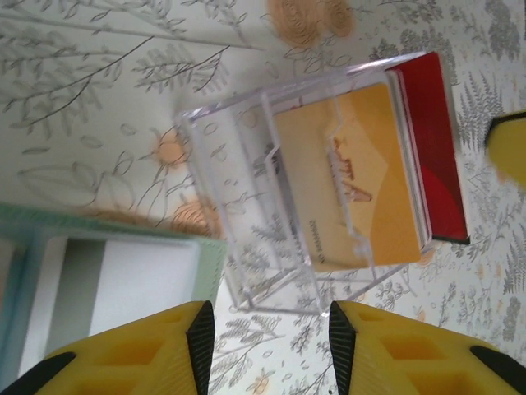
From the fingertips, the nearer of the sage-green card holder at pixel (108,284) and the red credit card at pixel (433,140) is the sage-green card holder.
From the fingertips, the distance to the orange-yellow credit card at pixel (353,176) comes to 8.2 centimeters.
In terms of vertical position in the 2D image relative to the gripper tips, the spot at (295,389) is further down.
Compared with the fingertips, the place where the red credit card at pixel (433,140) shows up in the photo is higher.
